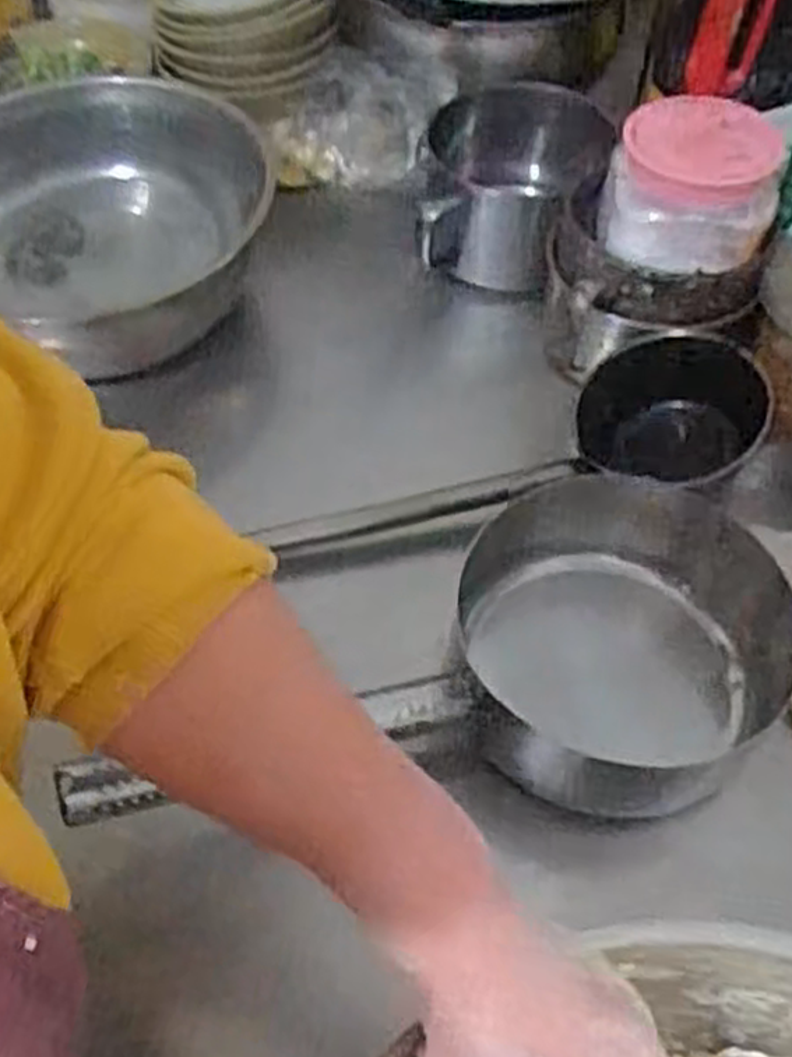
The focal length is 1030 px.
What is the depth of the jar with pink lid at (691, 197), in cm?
65.2
